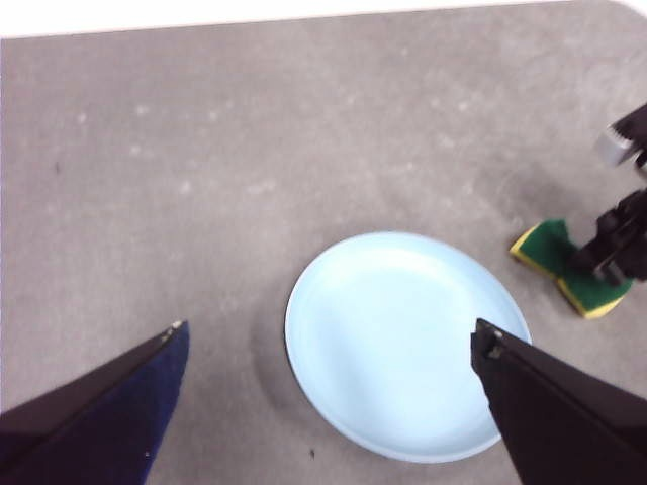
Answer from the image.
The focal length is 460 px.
Is the camera closer to point 67,429 than to point 82,181? -> Yes
please estimate depth for point 452,189
Measure in m. Just the number. -> 0.520
Are the camera and point 611,269 separated by more than 0.7 m? -> No
